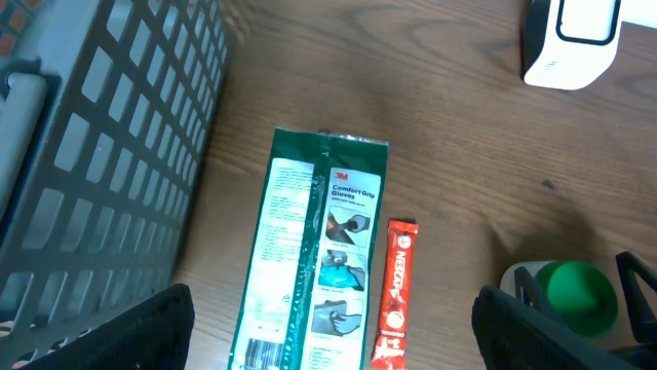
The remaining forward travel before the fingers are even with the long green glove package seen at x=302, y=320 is 176 mm.
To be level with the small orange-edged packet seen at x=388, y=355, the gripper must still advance 161 mm.
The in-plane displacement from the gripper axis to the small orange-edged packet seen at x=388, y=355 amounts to 60 mm right and 237 mm down.
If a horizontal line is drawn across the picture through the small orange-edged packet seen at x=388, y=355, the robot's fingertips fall above it.
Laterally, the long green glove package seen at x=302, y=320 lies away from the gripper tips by 29 mm left.
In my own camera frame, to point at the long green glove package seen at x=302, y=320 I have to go down.
